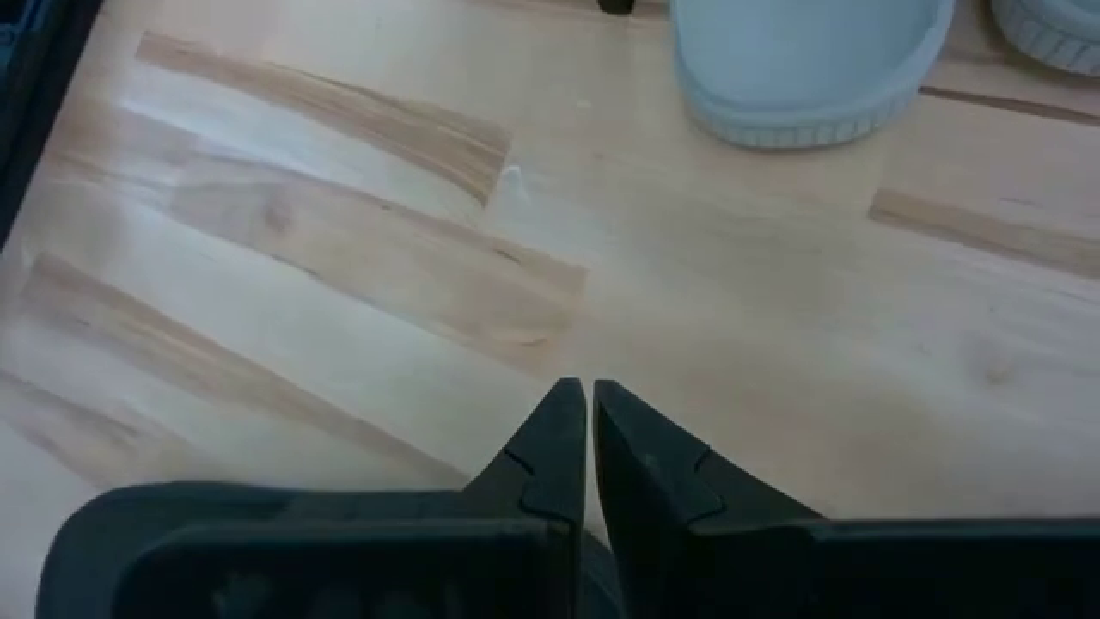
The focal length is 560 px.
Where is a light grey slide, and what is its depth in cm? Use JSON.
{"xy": [800, 69], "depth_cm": 18.5}
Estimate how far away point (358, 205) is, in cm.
24.3
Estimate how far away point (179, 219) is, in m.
0.28
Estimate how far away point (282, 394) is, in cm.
24.1
